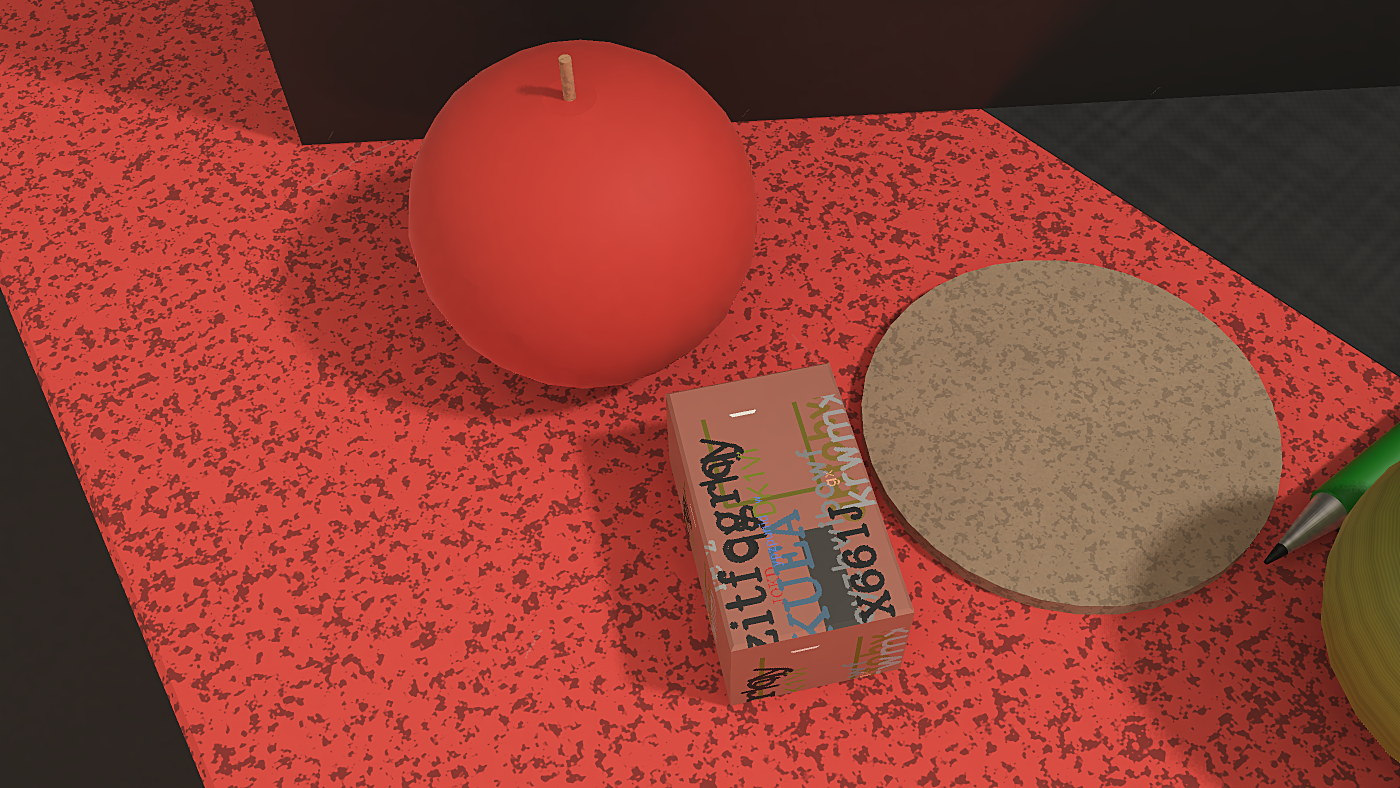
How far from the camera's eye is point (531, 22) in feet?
1.128

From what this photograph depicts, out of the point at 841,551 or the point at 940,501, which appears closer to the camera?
the point at 841,551

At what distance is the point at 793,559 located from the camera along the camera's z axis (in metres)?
0.269

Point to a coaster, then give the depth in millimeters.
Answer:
(1070, 437), 312 millimeters

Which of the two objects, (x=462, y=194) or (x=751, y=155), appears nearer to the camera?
(x=462, y=194)

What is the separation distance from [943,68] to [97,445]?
0.230 m

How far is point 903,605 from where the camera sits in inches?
10.36

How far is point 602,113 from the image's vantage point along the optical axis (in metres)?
0.279

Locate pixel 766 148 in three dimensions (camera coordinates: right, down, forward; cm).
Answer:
(1.8, -6.6, 37.1)

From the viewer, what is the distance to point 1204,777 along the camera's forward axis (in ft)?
0.892

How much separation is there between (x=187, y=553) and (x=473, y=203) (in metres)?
0.103

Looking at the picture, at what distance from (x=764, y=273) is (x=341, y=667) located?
0.139 metres

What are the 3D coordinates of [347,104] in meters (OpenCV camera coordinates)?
(-0.092, -0.076, 0.363)

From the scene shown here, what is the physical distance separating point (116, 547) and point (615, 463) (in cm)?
11.1

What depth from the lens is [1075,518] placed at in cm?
30.1

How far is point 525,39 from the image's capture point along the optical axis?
0.348 meters

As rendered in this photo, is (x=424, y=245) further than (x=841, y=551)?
Yes

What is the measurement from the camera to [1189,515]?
11.83 inches
